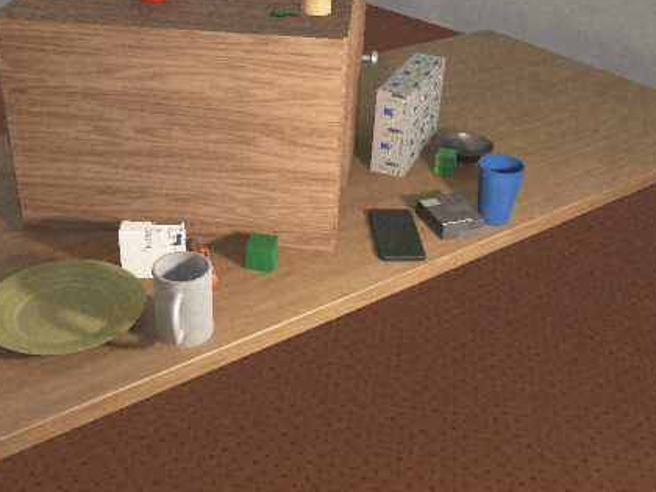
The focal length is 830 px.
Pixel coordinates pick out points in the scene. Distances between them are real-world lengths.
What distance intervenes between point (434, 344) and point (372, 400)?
12.71 inches

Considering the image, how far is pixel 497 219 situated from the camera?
4.326ft

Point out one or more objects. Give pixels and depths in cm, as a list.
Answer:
- mug (183, 299): 99.3 cm
- cup (497, 188): 128.3 cm
- box (449, 216): 129.0 cm
- bowl (467, 146): 155.8 cm

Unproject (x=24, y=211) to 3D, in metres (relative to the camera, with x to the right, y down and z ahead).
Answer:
(-0.455, -0.052, 1.231)

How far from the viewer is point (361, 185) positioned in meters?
1.424

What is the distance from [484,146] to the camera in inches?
60.69

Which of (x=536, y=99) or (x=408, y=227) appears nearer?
(x=408, y=227)

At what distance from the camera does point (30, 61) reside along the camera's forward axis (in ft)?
3.623

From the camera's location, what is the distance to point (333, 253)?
48.58 inches

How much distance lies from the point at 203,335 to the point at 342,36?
1.384ft

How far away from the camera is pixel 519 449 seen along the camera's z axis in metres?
2.148

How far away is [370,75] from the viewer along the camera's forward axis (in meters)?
1.880

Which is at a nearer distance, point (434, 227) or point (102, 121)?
point (102, 121)

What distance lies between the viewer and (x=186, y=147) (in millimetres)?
1157

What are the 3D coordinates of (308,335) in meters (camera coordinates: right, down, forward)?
(-0.059, 0.266, 2.498)

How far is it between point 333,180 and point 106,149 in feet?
1.064

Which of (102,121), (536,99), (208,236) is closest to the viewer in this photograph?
(102,121)

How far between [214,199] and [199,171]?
4.9 cm
